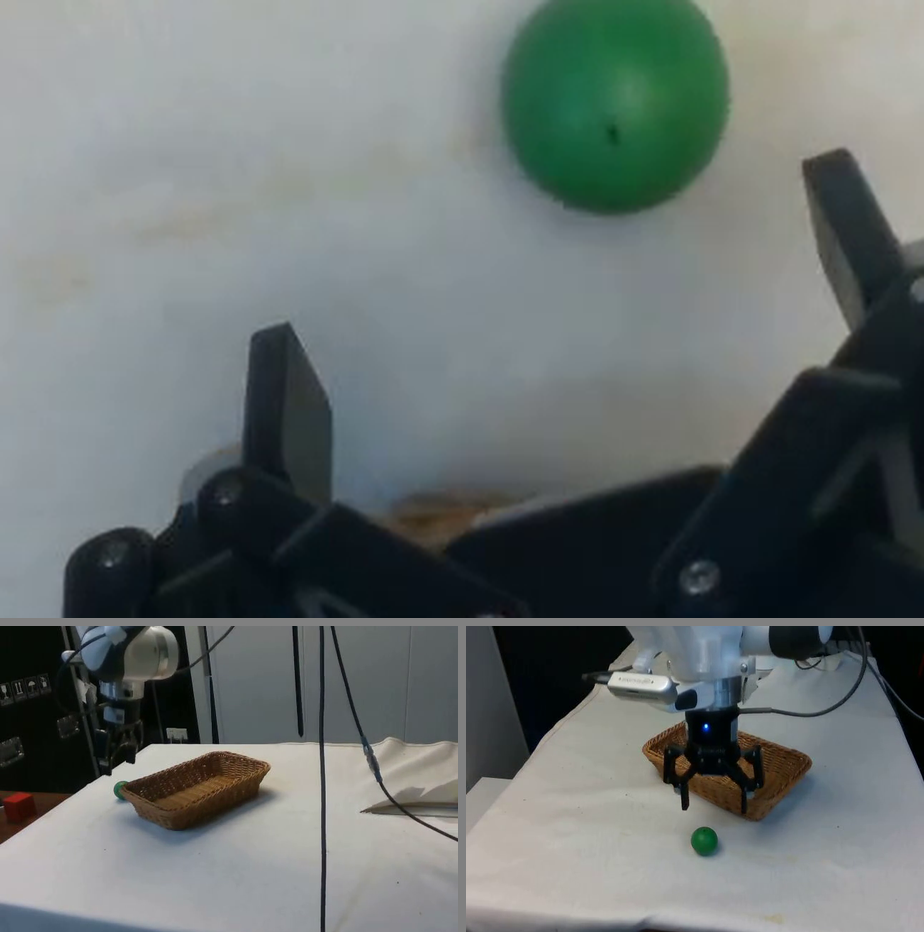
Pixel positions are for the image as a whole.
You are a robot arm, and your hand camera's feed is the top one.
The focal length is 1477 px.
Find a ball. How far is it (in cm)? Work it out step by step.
Position in the image: (615, 91)
Endpoints: (500, 93), (727, 93)
Apparent size = 727 - 500 = 227 px
Real size ≈ 4.2 cm
Depth = focal length * real size / apparent size = 1477 * 4.2 / 227 = 27.3 cm
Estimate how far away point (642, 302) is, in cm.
32.5
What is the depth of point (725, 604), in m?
0.14
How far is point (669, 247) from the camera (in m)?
0.32
